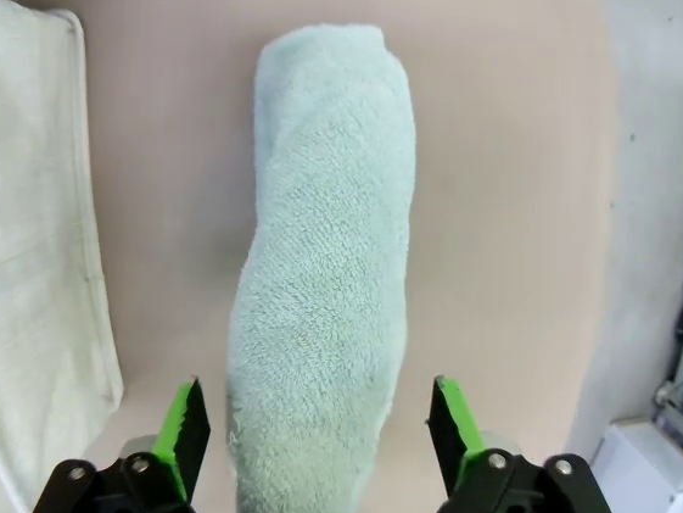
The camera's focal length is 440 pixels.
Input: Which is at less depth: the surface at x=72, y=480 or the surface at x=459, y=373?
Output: the surface at x=72, y=480
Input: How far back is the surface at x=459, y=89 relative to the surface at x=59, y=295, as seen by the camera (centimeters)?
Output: around 5.2 centimeters
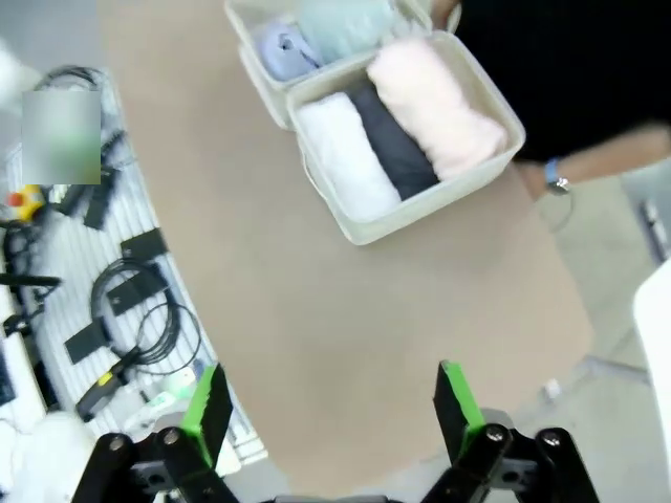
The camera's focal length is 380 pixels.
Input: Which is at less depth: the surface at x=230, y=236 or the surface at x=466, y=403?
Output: the surface at x=466, y=403
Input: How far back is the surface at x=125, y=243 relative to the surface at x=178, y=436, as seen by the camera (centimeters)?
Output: around 66.0 centimeters
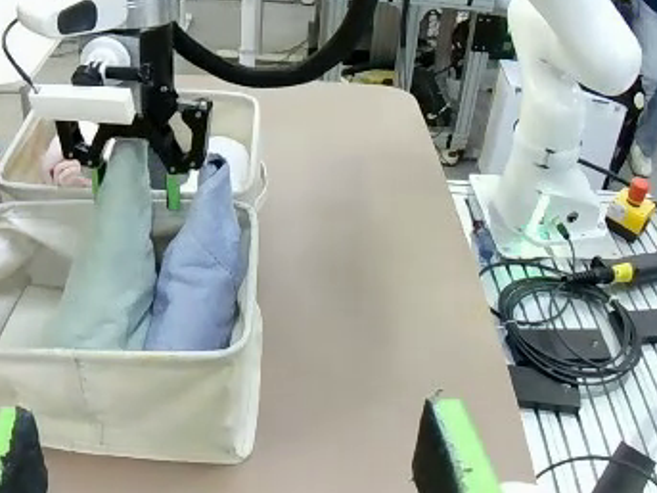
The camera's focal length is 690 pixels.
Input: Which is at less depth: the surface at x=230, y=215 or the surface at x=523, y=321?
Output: the surface at x=230, y=215
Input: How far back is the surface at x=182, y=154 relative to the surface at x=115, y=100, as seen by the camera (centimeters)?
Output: around 13.3 centimeters
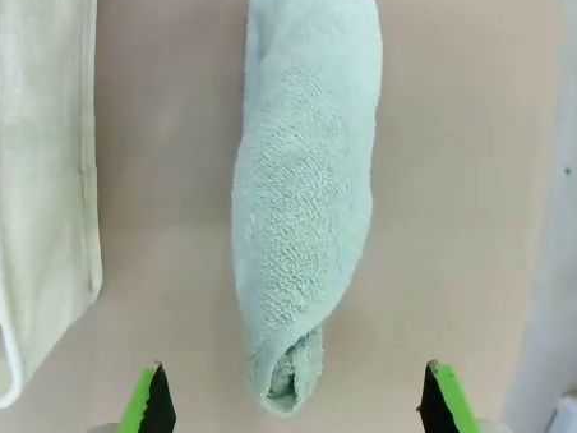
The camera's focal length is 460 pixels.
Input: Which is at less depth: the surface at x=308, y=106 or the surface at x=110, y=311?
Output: the surface at x=308, y=106
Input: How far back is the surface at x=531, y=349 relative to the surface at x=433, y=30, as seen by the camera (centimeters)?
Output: around 116.1 centimeters
